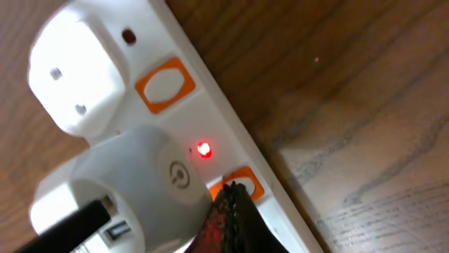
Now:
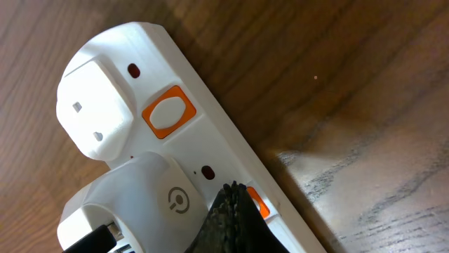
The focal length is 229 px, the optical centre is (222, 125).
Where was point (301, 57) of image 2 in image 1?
[304, 39]
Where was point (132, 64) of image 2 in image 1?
[128, 29]
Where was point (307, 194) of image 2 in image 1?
[298, 176]
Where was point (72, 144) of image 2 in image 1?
[41, 121]
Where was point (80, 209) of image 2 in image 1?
[65, 183]
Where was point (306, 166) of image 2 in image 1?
[298, 149]
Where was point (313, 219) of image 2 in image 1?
[301, 201]
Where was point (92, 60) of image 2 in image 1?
[81, 20]
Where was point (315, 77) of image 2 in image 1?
[316, 59]
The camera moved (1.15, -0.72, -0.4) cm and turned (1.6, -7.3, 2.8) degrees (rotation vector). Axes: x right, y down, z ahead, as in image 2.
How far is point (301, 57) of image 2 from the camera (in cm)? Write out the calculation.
In image 1: (304, 39)
Lens distortion: small
With the camera's turn undone = (304, 39) rotated by (-1.6, 7.3, -2.8) degrees = (333, 37)
Shift in x = 333 - 301 = 32 px
Pixels from centre = 333 - 222 = 111 px
Depth = (focal length * move right - pixels from centre * move ahead) / shift = (229 * 1.15 - 111 * (-0.4)) / 32 = (263.35 - (-44.4)) / 32 = 307.75 / 32 = 9.6 cm
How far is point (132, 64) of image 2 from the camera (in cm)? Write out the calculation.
In image 1: (128, 29)
Lens distortion: small
With the camera's turn undone = (128, 29) rotated by (-1.6, 7.3, -2.8) degrees = (157, 44)
Shift in x = 157 - 132 = 25 px
Pixels from centre = 157 - 222 = -65 px
Depth = (focal length * move right - pixels from centre * move ahead) / shift = (229 * 1.15 - (-65) * (-0.4)) / 25 = (263.35 - 26) / 25 = 237.35 / 25 = 9.5 cm
